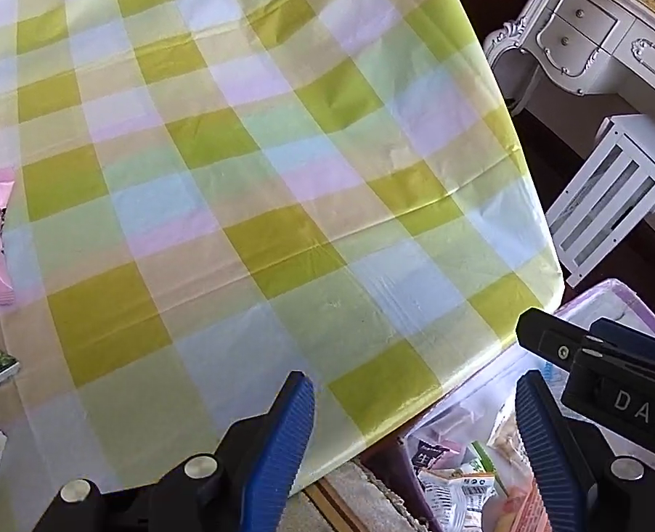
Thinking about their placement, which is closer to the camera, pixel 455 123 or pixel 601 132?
pixel 455 123

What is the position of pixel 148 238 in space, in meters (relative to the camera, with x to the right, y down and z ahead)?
(-0.106, -0.016, 0.248)

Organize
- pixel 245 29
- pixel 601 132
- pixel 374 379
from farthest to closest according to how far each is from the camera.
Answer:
pixel 601 132 > pixel 245 29 > pixel 374 379

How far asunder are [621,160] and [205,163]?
3.590 ft

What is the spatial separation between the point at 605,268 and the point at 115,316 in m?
1.556

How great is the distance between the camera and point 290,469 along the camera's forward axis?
97 mm

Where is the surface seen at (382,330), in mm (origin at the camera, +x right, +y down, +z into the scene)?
(30, 36, 248)

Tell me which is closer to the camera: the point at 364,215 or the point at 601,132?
the point at 364,215

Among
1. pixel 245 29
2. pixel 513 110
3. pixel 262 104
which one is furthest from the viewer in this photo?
pixel 513 110

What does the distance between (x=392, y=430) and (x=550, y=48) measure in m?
1.388

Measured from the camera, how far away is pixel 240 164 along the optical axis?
30.2cm

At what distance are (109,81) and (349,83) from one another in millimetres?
206

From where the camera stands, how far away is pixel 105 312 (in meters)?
0.214

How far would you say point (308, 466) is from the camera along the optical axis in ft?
0.641

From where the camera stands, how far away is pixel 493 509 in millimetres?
313

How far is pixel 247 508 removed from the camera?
7.2cm

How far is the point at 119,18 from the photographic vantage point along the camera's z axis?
359mm

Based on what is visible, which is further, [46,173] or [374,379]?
[46,173]

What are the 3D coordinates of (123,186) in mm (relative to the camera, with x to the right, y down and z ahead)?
(-134, -50, 266)

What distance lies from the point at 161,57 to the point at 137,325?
254mm

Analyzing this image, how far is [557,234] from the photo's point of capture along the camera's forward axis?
3.969 ft

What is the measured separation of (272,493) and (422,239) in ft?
0.783

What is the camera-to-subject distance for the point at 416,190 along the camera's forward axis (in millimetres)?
328
